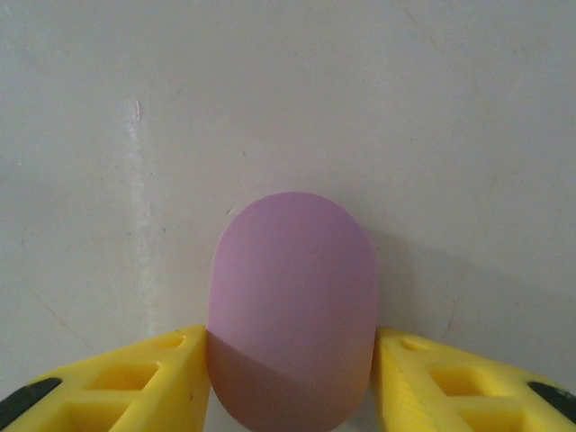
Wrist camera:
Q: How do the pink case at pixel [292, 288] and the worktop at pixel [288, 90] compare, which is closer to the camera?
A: The pink case
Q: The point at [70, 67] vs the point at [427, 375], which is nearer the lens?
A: The point at [427, 375]
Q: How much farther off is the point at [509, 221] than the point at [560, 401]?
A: Around 4.4 centimeters
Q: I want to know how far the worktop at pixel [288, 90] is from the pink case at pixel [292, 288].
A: Around 6.2 centimeters
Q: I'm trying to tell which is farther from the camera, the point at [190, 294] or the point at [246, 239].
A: The point at [190, 294]
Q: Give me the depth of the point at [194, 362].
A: Around 7.6 centimeters
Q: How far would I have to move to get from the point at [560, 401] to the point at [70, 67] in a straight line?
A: Around 15.4 centimeters
